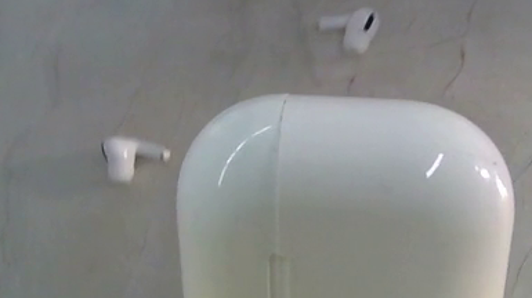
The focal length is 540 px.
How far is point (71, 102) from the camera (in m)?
0.29
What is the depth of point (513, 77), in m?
0.25
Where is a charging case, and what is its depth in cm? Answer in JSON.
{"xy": [347, 224], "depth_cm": 6.3}
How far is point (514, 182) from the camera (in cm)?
23.1
